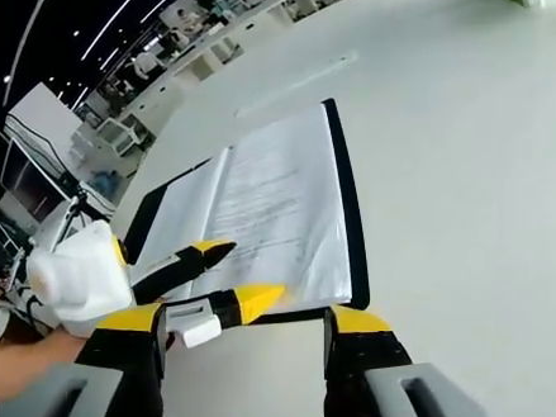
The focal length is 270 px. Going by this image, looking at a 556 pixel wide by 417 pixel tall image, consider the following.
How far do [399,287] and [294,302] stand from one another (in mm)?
88

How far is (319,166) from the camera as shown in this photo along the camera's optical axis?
0.306 m

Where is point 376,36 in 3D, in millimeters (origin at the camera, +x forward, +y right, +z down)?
(443, 219, -347)

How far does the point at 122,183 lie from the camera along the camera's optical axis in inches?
132.15

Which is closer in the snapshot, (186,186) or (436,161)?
(436,161)

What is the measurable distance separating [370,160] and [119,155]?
3.536 m

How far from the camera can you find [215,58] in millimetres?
3068

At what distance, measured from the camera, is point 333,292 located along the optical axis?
0.205 m

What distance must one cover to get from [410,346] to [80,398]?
7.38 inches

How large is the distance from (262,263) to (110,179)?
396.2cm

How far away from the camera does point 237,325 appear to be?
0.658ft

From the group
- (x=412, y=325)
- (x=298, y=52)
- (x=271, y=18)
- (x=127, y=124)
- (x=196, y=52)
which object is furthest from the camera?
(x=127, y=124)

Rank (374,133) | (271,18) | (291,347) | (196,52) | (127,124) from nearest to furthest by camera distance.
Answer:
(291,347) < (374,133) < (271,18) < (196,52) < (127,124)

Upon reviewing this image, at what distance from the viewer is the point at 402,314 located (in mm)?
171

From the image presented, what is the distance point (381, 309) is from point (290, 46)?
29.78 inches

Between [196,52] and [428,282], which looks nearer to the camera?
[428,282]

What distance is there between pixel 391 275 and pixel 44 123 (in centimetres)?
484.4

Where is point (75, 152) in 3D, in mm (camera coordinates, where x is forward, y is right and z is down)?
(3202, -3106, -846)

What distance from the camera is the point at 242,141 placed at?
0.439 meters

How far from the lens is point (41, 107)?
2879mm

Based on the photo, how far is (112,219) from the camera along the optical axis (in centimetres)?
66.4

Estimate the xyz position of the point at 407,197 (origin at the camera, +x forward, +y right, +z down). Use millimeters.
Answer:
(226, 119, -9)

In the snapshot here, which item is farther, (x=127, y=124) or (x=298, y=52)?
(x=127, y=124)
